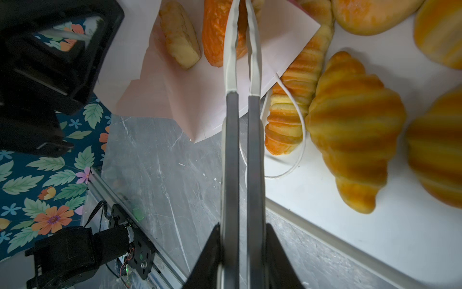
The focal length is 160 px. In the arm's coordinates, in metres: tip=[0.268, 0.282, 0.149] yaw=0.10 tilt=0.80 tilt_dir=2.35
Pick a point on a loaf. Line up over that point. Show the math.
Loaf: pixel (364, 17)
Where the gripper would land: (297, 194)
Offset right in the image ~ 0.080 m
Offset up in the image ~ 0.165 m
Image right, in the arm's axes = (cos(yaw), sin(yaw)) = (cos(0.10), sin(0.10)) = (0.995, 0.100)
Image up, in the arm's axes = (-sin(yaw), cos(yaw)) = (-0.100, 0.995)
Move = offset right * image right + offset up * image up = 0.080 * (0.995, 0.100) + 0.165 * (-0.100, 0.995) = (0.063, 0.172) m
Goal = tip + move = (0.268, 0.282) + (0.063, 0.172) = (0.331, 0.454) m
Distance to move = sqrt(0.063**2 + 0.172**2) = 0.183 m
Lined up already (within 0.02 m)? 0.183 >= 0.02, so no
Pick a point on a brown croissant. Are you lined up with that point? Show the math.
Brown croissant: pixel (300, 76)
Where the gripper would land: (297, 194)
Offset right in the image ~ 0.019 m
Offset up in the image ~ 0.128 m
Image right, in the arm's axes = (cos(yaw), sin(yaw)) = (cos(0.10), sin(0.10)) = (0.995, 0.100)
Image up, in the arm's axes = (-sin(yaw), cos(yaw)) = (-0.100, 0.995)
Move = offset right * image right + offset up * image up = 0.019 * (0.995, 0.100) + 0.128 * (-0.100, 0.995) = (0.006, 0.129) m
Goal = tip + move = (0.268, 0.282) + (0.006, 0.129) = (0.274, 0.411) m
Distance to move = sqrt(0.006**2 + 0.129**2) = 0.129 m
Lined up (within 0.02 m)? 0.129 >= 0.02, so no
